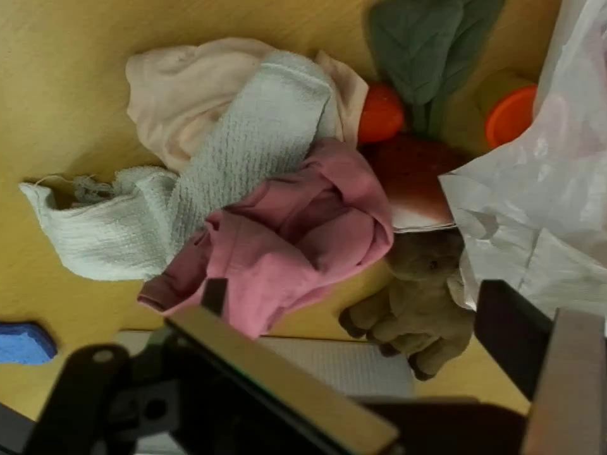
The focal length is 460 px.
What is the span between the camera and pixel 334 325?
0.561m

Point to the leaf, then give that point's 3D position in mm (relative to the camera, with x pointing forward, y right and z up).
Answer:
(413, 50), at (330, 76, 123)

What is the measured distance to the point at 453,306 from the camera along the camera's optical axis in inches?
18.07

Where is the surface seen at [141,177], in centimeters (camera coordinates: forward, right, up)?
(41.2, -14.8, 4.6)

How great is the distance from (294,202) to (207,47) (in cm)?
13.2

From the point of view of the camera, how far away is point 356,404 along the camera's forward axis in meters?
0.085

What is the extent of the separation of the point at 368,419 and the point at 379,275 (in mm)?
435

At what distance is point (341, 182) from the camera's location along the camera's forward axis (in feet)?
0.962

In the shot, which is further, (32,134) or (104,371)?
(32,134)

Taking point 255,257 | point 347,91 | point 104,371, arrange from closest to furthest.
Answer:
point 104,371 → point 255,257 → point 347,91

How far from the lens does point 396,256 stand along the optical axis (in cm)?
40.1

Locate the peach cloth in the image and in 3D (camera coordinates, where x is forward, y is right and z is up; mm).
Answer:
(190, 94), at (330, -82, 96)

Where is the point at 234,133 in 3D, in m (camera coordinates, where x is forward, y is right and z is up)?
(0.324, -0.048, 0.066)

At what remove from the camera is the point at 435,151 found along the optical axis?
356 mm

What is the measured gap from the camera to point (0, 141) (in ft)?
1.319

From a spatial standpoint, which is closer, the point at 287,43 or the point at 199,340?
the point at 199,340

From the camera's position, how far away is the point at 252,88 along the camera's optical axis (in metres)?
0.318

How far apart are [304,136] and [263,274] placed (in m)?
0.125

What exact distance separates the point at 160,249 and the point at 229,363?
0.377 meters
